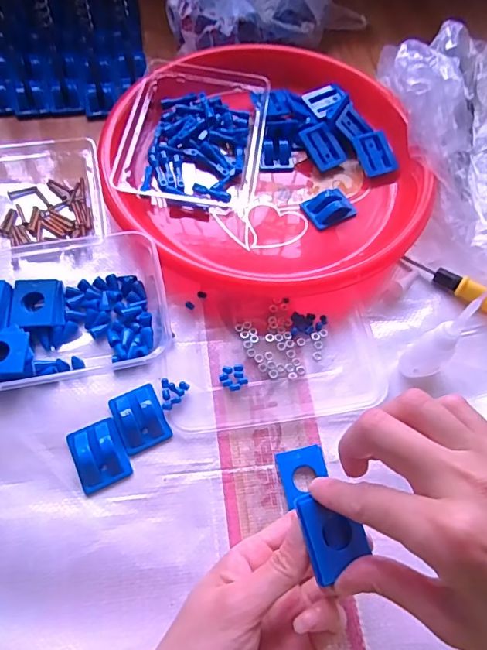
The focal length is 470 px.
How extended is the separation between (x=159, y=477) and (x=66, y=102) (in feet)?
1.30

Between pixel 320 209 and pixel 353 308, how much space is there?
103mm

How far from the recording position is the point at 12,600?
0.938 feet

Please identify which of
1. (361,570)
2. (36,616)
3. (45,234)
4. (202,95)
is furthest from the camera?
(202,95)

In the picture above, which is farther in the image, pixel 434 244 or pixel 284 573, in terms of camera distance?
pixel 434 244

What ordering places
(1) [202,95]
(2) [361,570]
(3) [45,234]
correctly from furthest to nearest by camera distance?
(1) [202,95]
(3) [45,234]
(2) [361,570]

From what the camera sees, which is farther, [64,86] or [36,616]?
[64,86]

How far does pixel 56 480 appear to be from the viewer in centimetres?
31.9

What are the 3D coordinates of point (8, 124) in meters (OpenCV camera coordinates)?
(-0.244, -0.207, 0.487)

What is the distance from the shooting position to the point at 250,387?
1.173 feet

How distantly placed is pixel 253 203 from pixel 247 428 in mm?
212

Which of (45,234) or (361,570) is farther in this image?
(45,234)

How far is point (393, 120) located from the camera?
1.540ft

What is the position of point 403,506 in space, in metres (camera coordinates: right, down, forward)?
(0.067, 0.076, 0.197)

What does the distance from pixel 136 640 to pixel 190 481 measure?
9.5 centimetres

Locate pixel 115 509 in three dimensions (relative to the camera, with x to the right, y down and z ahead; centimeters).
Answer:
(-8.5, 12.2, 31.2)

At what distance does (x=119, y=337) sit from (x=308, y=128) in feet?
0.92

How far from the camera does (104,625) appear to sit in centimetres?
28.2

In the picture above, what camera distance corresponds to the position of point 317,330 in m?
0.38

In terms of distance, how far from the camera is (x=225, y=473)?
0.33 m

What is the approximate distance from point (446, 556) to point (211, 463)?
0.18 metres

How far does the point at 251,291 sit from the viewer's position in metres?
0.39

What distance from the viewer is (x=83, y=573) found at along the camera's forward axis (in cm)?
29.3
